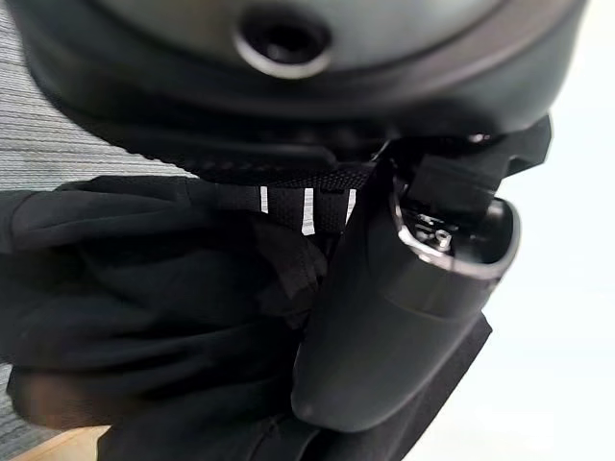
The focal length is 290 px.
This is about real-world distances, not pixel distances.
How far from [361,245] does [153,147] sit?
4.6 cm

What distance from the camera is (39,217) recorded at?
0.115 m

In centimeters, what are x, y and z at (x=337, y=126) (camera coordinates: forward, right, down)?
(4.9, 0.3, -2.0)

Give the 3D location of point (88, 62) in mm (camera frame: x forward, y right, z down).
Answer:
(41, -33, -25)

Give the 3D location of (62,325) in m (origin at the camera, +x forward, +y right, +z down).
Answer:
(0.105, -0.093, 0.030)

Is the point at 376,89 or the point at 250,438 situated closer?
the point at 376,89

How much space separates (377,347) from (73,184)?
18.0 cm

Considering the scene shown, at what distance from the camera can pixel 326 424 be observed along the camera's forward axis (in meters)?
0.086

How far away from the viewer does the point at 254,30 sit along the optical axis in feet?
0.122

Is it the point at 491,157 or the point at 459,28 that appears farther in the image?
the point at 491,157

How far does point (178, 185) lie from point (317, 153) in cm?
9.3

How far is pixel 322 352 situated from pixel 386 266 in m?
0.032

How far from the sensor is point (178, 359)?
100 mm

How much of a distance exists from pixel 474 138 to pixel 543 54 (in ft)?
0.066

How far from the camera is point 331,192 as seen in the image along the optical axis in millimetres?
111

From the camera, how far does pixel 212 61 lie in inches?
1.58

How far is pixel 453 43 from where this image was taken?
40 mm

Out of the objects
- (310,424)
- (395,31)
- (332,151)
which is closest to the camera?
(395,31)

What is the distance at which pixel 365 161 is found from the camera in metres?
0.076

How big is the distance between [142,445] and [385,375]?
88 millimetres

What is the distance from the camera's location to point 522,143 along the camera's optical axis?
0.215 feet

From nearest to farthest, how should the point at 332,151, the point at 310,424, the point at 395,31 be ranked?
the point at 395,31 → the point at 332,151 → the point at 310,424

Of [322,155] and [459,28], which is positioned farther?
[322,155]
